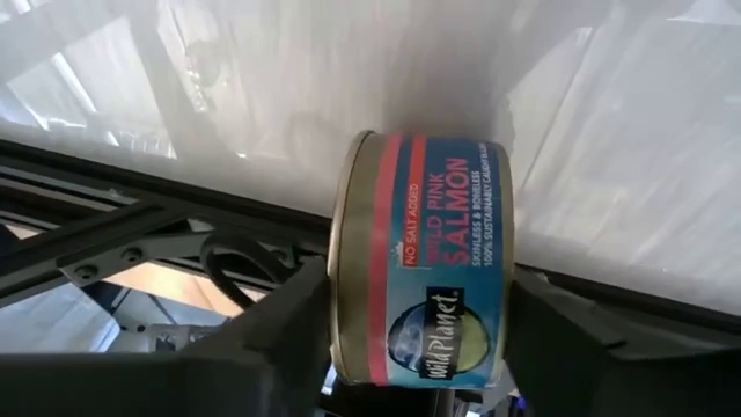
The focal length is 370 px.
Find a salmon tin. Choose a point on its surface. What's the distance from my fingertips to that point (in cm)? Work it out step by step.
Where the fingertips would meet: at (411, 271), depth ≈ 10.9 cm
Salmon tin: at (423, 257), depth ≈ 9.0 cm
Ahead = object depth − fingertip depth = 9.0 − 10.9 = -1.9 cm
Right of the fingertips ≈ 0.1 cm
Down from the fingertips ≈ -0.7 cm
Total distance = √(ahead² + right² + down²) = √((-1.9)² + 0.1² + (-0.7)²) = 2.0 cm
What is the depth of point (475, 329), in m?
0.09
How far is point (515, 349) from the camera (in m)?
0.09
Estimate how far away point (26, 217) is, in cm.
23.3
